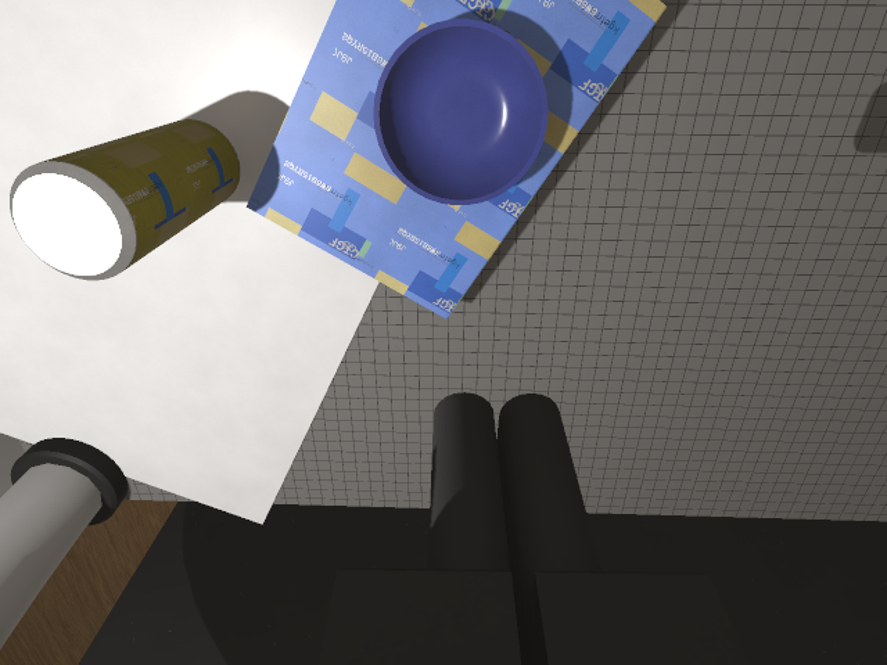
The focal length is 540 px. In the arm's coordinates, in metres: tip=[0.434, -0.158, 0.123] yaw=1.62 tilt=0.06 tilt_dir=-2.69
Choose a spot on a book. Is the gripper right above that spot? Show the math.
Book: pixel (347, 166)
Going straight down, the gripper lands at: (474, 177)
Gap right in the image ≈ -0.074 m
Gap up in the image ≈ 0.002 m
Image right, in the arm's axes = (cos(yaw), sin(yaw)) = (cos(1.62), sin(1.62)) = (-0.049, 0.999)
Image up, in the arm's axes = (-sin(yaw), cos(yaw)) = (-0.999, -0.049)
Move = gap right × image right + gap up × image up = -0.074 × (-0.049, 0.999) + 0.002 × (-0.999, -0.049) = (0.002, -0.074) m
New position = tip + move = (0.434, -0.158) + (0.002, -0.074) = (0.436, -0.232) m
Length of the move = √(0.002² + (-0.074)²) = 0.074 m
Lined up (within 0.02 m)? 0.074 ≥ 0.02, so no
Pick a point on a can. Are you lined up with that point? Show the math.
Can: pixel (122, 197)
Going straight down, the gripper lands at: (474, 177)
Gap right in the image ≈ -0.151 m
Gap up in the image ≈ 0.007 m (measured parallel to the ground, though from here the point appears below the landing spot)
Image right, in the arm's axes = (cos(yaw), sin(yaw)) = (cos(1.62), sin(1.62)) = (-0.049, 0.999)
Image up, in the arm's axes = (-sin(yaw), cos(yaw)) = (-0.999, -0.049)
Move = gap right × image right + gap up × image up = -0.151 × (-0.049, 0.999) + 0.007 × (-0.999, -0.049) = (0.000, -0.151) m
New position = tip + move = (0.434, -0.158) + (0.000, -0.151) = (0.434, -0.309) m
Length of the move = √(0.000² + (-0.151)²) = 0.151 m
Lined up (within 0.02 m)? 0.151 ≥ 0.02, so no
